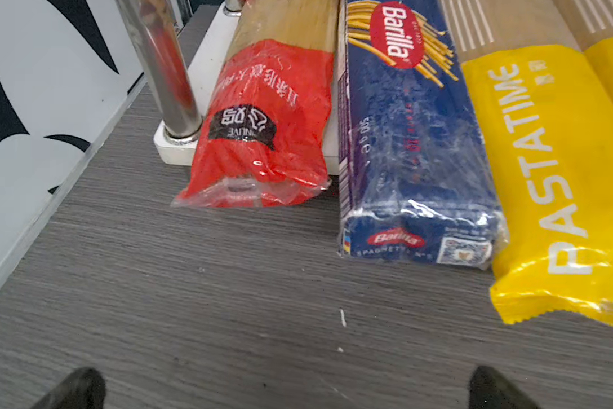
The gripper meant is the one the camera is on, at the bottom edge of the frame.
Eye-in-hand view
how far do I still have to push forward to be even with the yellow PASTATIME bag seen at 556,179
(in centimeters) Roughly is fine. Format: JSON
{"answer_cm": 9}

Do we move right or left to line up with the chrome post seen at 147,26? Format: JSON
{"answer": "left"}

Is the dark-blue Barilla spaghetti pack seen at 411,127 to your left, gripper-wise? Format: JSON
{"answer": false}

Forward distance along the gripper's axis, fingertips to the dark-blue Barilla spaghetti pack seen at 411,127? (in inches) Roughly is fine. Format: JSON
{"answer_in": 4}

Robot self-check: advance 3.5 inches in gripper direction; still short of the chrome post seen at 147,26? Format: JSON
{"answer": true}

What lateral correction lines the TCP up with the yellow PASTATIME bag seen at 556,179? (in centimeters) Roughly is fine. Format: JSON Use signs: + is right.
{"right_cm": 13}

